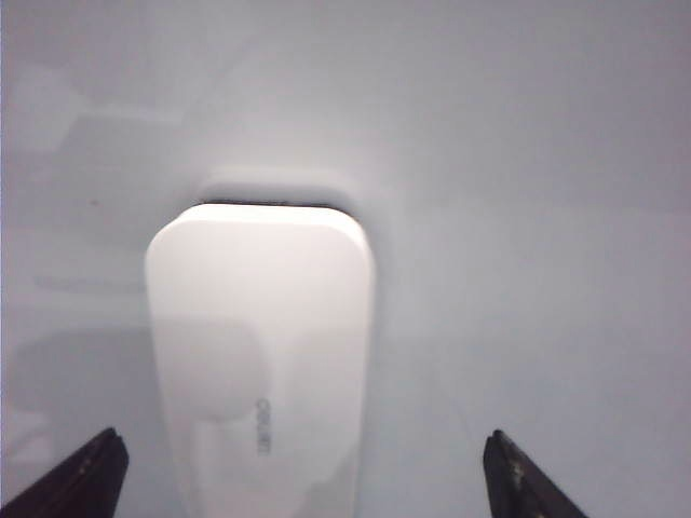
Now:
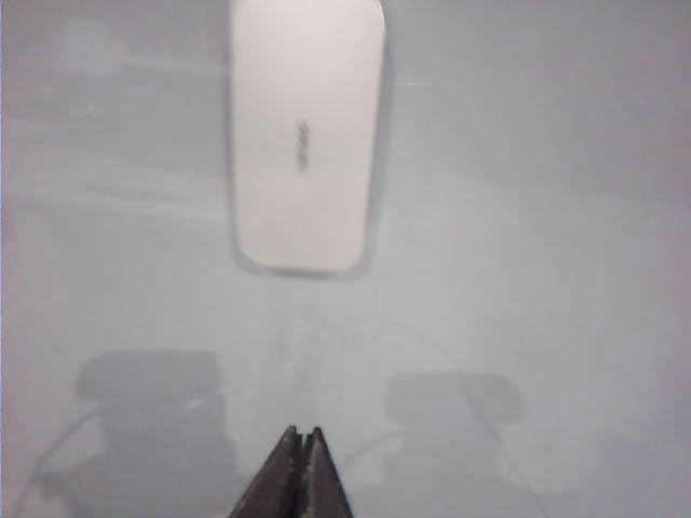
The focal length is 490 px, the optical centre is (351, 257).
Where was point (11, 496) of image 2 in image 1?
out of view
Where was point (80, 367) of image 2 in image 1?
out of view
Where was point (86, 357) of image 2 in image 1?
out of view
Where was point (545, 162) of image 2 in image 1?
[603, 392]
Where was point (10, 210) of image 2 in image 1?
out of view
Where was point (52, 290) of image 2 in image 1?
out of view
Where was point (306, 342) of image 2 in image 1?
out of view
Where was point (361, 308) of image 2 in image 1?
out of view
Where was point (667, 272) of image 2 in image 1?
out of view
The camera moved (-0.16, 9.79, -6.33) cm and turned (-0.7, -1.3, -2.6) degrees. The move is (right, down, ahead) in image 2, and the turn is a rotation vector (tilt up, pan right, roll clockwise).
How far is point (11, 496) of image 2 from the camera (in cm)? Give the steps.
Match in image 1: out of view, so can't triangulate
Depth ~ 32.6 cm
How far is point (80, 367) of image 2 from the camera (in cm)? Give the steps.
Match in image 1: out of view, so can't triangulate
Depth ~ 28.7 cm
